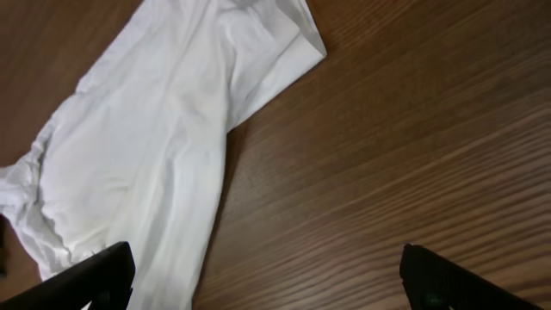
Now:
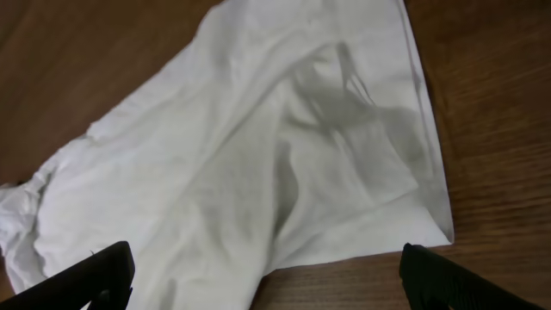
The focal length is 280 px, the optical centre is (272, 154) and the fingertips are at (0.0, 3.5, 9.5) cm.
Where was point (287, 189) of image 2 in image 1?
[229, 52]
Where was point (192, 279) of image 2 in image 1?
[184, 153]
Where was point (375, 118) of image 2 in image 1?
out of view
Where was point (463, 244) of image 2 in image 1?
[332, 59]
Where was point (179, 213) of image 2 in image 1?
[164, 111]
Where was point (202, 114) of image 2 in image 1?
[166, 40]
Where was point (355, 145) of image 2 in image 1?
[259, 11]
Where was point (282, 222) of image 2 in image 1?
[231, 75]
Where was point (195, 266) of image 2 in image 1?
[184, 141]
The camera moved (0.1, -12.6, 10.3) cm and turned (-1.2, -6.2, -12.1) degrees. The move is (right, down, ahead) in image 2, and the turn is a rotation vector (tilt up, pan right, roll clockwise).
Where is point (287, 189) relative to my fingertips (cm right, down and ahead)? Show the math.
In image 1: (229, 52)
Lens distortion: small
Corrected for the turn = (229, 52) rotated by (1.2, 6.2, 12.1) degrees = (282, 42)
Disparity in y = 42 - 189 = -147 px
Pixels from centre = 42 - 154 = -112 px
Depth = (focal length × move down - pixels from centre × move ahead) / disparity = (280 × (-12.6) - (-112) × 10.3) / (-147) = (-3528 - (-1153.6)) / (-147) = -2374.4 / (-147) = 16.2 cm
Right of the camera = (x - centre x) × depth / focal length = (287 - 272) × 16.2 / 280 = 0.9 cm
Down from the camera = (y - centre y) × depth / focal length = (189 - 154) × 16.2 / 280 = 2.0 cm
From the fingertips = (right, down, depth) - fingertips = (0.9, 2.0, 16.2) - (0.0, 3.5, 9.5) = (0.9, -1.5, 6.7) cm
If I closed now, would that point be between the fingertips? no
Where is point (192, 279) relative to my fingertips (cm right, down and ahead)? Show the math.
In image 1: (184, 153)
Lens distortion: small
Corrected for the turn = (184, 153) rotated by (1.2, 6.2, 12.1) degrees = (219, 132)
Disparity in y = 132 - 279 = -147 px
Pixels from centre = 132 - 154 = -22 px
Depth = (focal length × move down - pixels from centre × move ahead) / disparity = (280 × (-12.6) - (-22) × 10.3) / (-147) = (-3528 - (-226.6)) / (-147) = -3301.4 / (-147) = 22.5 cm
Right of the camera = (x - centre x) × depth / focal length = (192 - 272) × 22.5 / 280 = -6.4 cm
Down from the camera = (y - centre y) × depth / focal length = (279 - 154) × 22.5 / 280 = 10.0 cm
From the fingertips = (right, down, depth) - fingertips = (-6.4, 10.0, 22.5) - (0.0, 3.5, 9.5) = (-6.4, 6.5, 13.0) cm
If I closed now, would that point be between the fingertips? no
